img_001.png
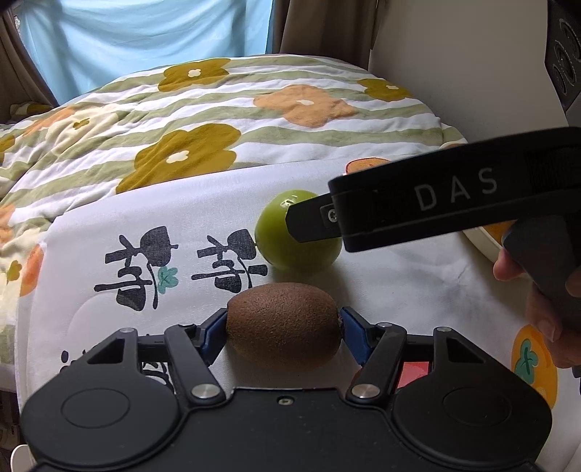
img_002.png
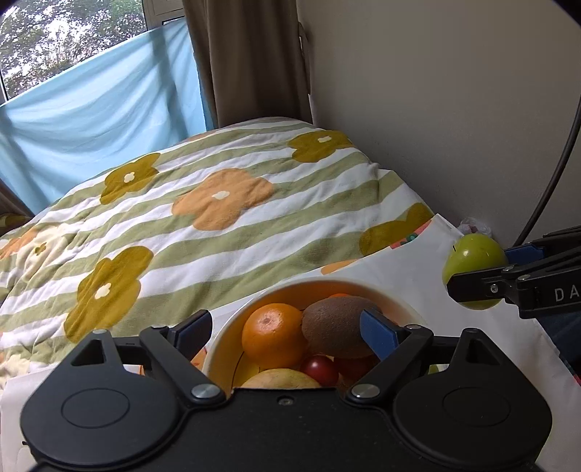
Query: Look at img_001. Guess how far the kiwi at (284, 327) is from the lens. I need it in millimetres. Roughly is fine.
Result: 120 mm.
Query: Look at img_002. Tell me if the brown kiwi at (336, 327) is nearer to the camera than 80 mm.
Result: No.
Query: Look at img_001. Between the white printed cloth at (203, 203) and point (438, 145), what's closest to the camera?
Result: The white printed cloth at (203, 203).
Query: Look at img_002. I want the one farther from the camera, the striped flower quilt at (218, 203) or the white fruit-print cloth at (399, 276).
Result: The striped flower quilt.
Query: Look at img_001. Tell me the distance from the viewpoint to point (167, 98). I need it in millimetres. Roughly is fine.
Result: 715 mm.
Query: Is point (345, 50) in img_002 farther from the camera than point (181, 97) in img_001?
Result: Yes.
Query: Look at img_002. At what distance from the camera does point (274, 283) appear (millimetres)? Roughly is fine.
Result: 527 mm.
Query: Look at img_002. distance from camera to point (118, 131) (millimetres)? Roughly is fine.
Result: 1105 mm.
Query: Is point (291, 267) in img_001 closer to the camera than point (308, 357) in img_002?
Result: Yes.
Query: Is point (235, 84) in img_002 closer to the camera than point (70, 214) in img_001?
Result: No.
